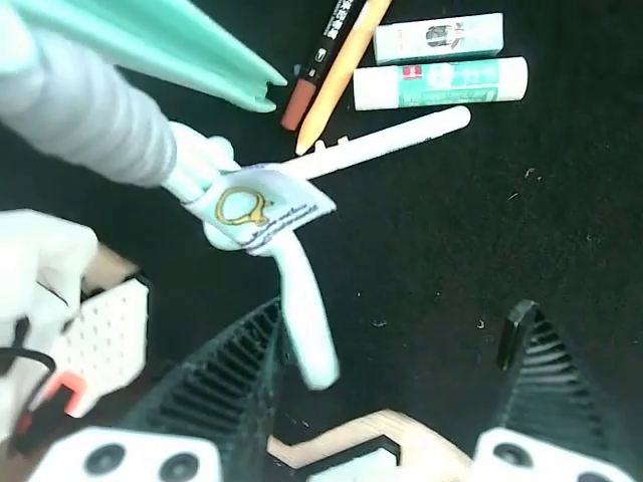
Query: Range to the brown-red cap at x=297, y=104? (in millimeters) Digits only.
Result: 241
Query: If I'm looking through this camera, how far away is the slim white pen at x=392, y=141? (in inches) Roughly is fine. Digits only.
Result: 9
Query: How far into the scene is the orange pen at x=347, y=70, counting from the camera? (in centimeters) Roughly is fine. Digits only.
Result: 24
